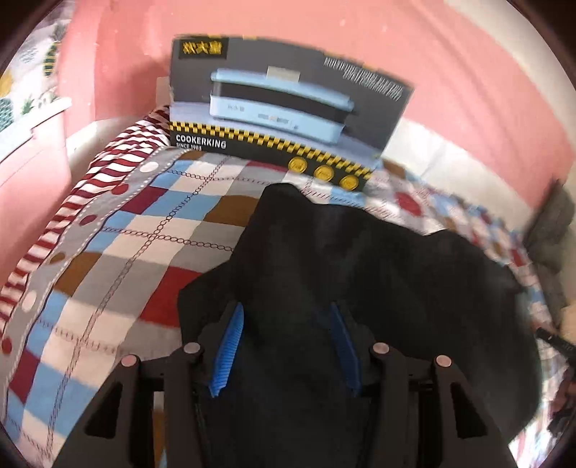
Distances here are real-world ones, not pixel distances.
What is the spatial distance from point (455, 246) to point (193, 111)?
47.5cm

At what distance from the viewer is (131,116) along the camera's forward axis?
525 mm

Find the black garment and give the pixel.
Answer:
[360,274]

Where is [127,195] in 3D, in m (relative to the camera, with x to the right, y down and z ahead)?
(-0.233, -0.077, 0.263)

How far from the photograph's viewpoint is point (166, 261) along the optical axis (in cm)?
21.3

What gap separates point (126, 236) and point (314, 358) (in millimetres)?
241

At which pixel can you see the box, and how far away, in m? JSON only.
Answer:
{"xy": [284, 108], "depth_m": 0.326}

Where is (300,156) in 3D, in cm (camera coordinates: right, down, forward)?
(3.0, -17.0, 39.2)

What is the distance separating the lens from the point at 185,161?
0.348 meters

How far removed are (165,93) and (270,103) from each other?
432mm

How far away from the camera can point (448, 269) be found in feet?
0.602

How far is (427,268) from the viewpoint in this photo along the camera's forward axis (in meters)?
0.186

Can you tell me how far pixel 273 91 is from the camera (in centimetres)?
30.3

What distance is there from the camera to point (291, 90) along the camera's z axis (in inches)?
11.70

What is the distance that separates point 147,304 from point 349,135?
1.272 feet

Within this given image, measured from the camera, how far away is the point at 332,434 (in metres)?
0.111

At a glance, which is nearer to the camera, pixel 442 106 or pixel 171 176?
pixel 171 176

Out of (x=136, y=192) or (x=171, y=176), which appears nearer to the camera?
(x=136, y=192)
